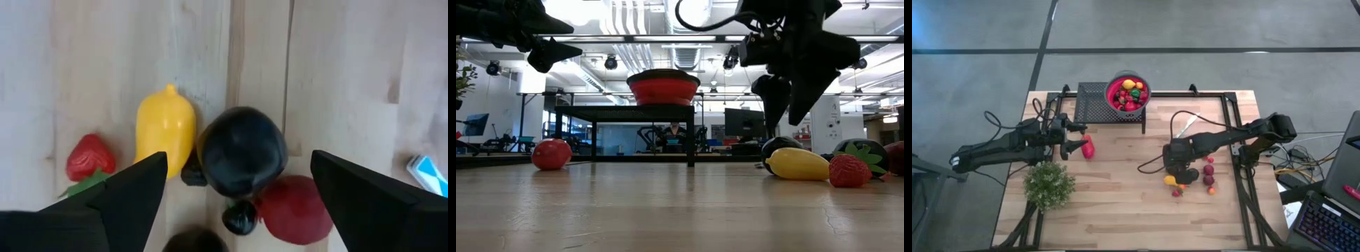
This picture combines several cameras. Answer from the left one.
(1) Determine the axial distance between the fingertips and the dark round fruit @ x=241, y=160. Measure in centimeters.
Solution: 1.5 centimeters
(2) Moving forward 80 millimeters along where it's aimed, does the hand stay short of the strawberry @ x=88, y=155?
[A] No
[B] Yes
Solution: A
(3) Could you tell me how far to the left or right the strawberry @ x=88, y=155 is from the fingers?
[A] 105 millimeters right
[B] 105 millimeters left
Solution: B
